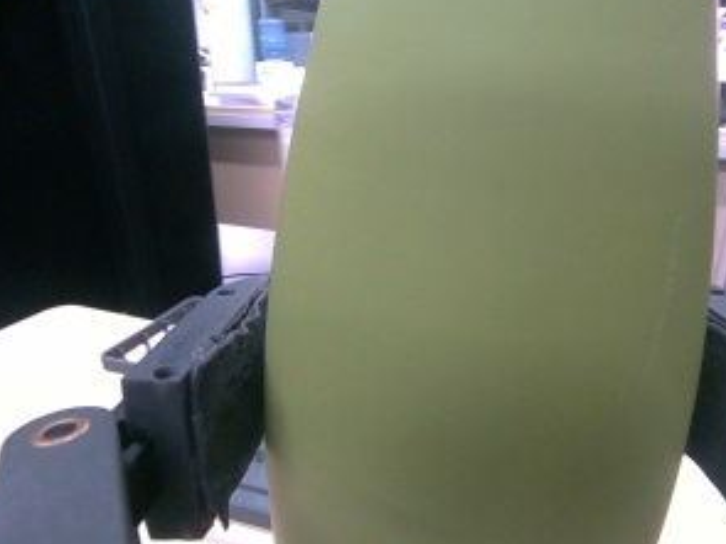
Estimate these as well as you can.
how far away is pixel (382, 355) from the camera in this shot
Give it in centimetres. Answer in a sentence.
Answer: The camera is 6.1 cm from pixel (382, 355).
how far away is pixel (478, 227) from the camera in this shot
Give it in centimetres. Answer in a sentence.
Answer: The camera is 5.5 cm from pixel (478, 227).
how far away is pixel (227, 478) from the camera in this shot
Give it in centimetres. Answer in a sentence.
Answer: The camera is 7.8 cm from pixel (227, 478).
